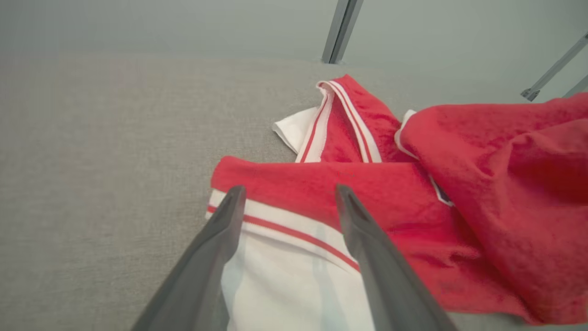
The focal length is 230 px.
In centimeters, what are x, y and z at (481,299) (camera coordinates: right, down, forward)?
(12.5, 8.2, 14.5)

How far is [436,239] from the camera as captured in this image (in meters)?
0.146

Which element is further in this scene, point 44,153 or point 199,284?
point 44,153

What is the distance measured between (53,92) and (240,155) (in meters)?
0.202

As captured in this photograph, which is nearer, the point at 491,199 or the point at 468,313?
the point at 491,199

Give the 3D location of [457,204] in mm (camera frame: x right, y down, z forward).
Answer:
(106, 19, 144)

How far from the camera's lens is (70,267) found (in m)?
0.125

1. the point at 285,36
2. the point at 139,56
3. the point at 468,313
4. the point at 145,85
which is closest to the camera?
the point at 468,313

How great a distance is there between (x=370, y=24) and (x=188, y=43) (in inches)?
18.92

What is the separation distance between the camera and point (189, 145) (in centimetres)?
19.3

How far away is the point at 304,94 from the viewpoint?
280 millimetres

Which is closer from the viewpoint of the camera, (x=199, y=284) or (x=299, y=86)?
(x=199, y=284)

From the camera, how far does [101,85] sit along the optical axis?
0.229 metres

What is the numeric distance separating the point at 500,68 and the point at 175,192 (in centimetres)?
118.0

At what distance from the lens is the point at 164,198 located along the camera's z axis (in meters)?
0.160

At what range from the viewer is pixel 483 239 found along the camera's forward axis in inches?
5.48

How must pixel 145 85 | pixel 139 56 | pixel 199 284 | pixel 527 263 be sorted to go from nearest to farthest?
pixel 199 284, pixel 527 263, pixel 145 85, pixel 139 56

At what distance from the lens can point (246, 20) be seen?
0.526m

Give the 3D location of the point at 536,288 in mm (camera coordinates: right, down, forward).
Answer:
(155, 72, 135)

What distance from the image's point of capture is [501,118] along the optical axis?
16.1cm

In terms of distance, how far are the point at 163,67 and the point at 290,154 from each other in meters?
0.203

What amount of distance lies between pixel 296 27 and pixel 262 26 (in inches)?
3.53

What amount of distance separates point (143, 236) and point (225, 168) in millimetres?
72
